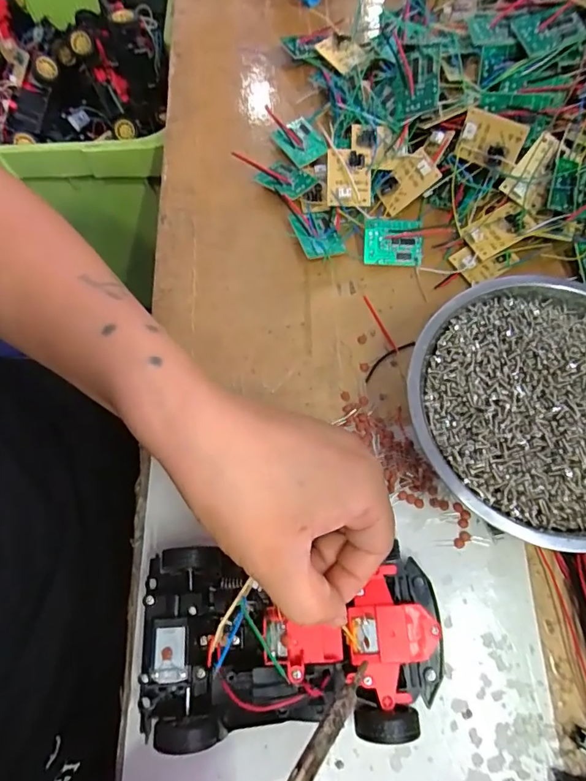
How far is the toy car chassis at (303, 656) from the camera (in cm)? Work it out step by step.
Endpoints: (141, 648), (443, 648)
Real size ≈ 14.2 cm
Size in pixels = 443 − 141 = 302 px
Focal length ≈ 480 px
Depth = focal length × real size / size in pixels = 480 × 14.2 / 302 = 22.6 cm
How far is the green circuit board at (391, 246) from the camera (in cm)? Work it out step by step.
Endpoints: (363, 242), (423, 242)
Real size ≈ 4.0 cm
Size in pixels = 423 − 363 = 60 px
Depth = focal length × real size / size in pixels = 480 × 4.0 / 60 = 32.0 cm
